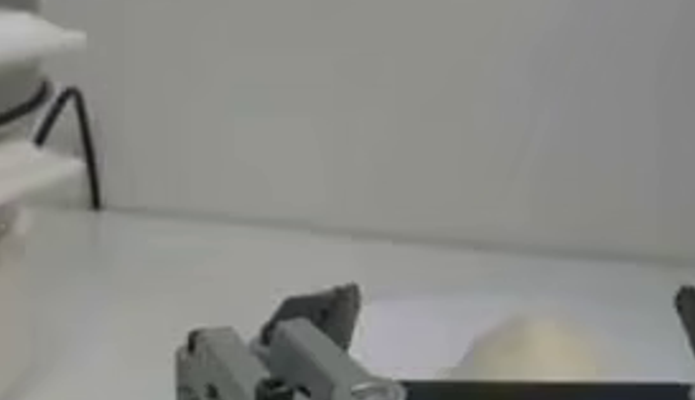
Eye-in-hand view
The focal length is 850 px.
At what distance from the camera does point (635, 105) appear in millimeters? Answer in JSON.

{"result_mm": 587}

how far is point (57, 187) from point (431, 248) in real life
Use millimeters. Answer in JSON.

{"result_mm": 339}

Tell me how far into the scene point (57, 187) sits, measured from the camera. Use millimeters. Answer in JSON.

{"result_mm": 394}

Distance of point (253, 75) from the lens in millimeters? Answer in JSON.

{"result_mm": 651}

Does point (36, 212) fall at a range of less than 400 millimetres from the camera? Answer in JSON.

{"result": false}

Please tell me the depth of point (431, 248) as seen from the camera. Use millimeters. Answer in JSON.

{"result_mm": 670}

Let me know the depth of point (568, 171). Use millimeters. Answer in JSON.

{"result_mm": 617}

